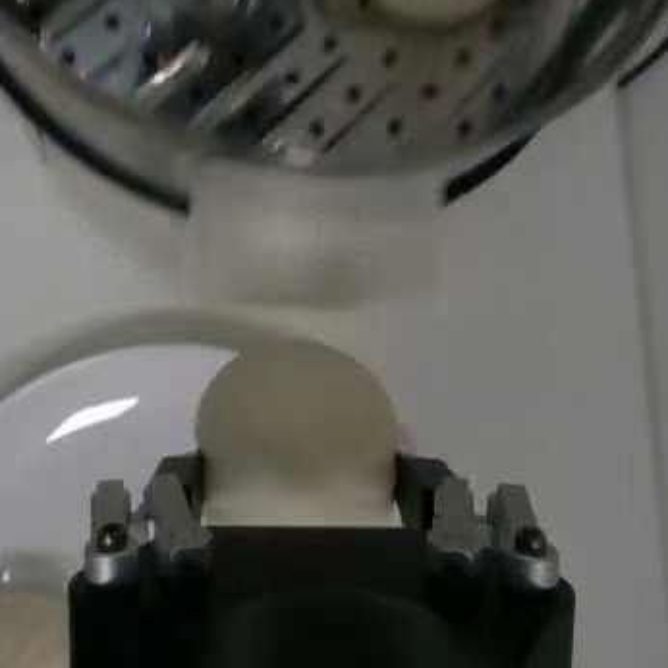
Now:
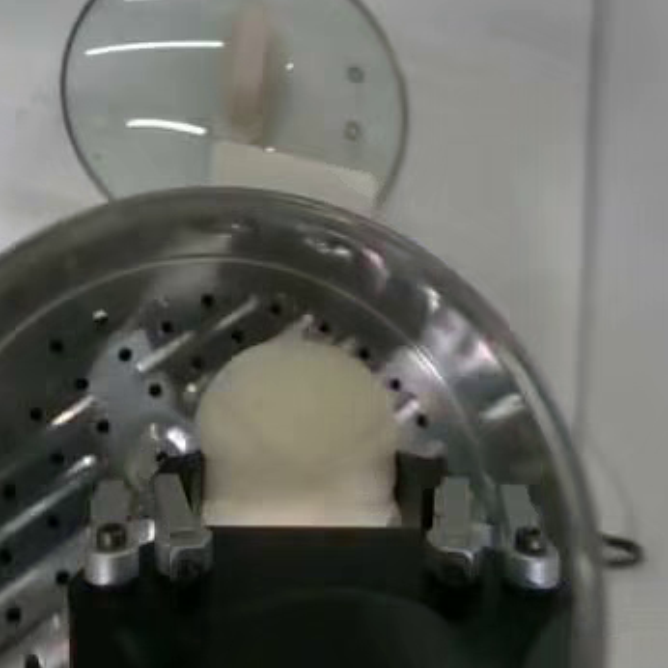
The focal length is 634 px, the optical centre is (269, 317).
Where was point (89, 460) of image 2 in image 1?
out of view
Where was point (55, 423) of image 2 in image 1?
out of view
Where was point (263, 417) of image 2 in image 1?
moved
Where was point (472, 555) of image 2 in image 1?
on the gripper
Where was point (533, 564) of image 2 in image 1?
on the gripper
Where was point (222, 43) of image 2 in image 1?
out of view
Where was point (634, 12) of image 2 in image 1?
out of view
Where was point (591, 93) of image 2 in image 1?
out of view
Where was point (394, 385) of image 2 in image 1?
out of view
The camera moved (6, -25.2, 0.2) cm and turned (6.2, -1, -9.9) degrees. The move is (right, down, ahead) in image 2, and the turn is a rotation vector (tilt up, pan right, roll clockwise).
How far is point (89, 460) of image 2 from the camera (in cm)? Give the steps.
In image 1: out of view, so can't triangulate
Depth by eye ≈ 29.6 cm
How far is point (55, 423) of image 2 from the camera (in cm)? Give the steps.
In image 1: out of view, so can't triangulate
Depth by eye ≈ 29.8 cm
